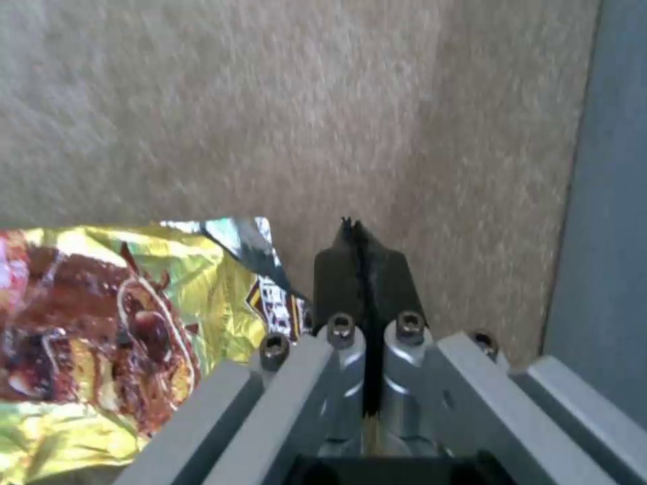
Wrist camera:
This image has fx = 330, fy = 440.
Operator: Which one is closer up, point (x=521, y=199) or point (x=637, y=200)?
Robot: Point (x=637, y=200)
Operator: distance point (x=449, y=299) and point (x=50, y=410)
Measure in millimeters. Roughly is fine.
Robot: 198 mm
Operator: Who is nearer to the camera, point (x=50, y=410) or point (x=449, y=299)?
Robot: Point (x=50, y=410)
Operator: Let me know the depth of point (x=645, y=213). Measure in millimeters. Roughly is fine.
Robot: 172 mm
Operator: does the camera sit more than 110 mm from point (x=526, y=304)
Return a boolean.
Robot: True
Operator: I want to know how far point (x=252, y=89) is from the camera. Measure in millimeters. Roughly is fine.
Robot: 190 mm
